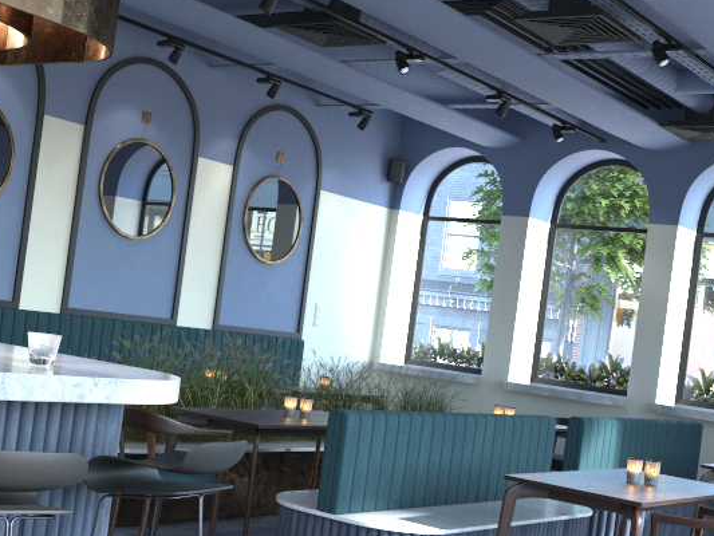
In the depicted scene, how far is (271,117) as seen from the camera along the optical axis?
1147 cm

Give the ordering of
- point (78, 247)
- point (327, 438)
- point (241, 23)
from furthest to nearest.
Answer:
point (78, 247) > point (241, 23) > point (327, 438)

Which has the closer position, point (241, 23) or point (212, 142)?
point (241, 23)

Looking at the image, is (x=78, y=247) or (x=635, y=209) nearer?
(x=78, y=247)

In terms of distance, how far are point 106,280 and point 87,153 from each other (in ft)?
3.53

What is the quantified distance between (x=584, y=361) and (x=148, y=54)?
17.4 feet

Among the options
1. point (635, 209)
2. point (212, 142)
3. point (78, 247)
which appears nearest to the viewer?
point (78, 247)

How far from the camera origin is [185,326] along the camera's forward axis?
1073 centimetres

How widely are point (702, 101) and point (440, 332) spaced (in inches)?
167

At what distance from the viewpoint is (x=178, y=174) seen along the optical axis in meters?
10.5

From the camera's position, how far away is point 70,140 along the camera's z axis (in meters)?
9.56

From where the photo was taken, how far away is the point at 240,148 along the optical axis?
36.5ft

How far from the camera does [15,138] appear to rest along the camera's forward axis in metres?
9.14

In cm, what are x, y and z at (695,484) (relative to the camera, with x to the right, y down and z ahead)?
(180, 115, 625)

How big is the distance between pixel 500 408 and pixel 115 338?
326 cm

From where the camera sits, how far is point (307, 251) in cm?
1205

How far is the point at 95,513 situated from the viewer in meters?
4.06

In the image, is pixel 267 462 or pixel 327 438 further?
pixel 267 462

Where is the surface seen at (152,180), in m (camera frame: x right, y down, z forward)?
(-1.76, -0.75, 10.28)

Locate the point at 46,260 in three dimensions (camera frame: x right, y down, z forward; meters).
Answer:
(-2.46, -0.06, 9.45)

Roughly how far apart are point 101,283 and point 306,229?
269 centimetres

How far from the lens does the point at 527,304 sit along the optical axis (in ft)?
40.2

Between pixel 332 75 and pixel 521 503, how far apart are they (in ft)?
14.4
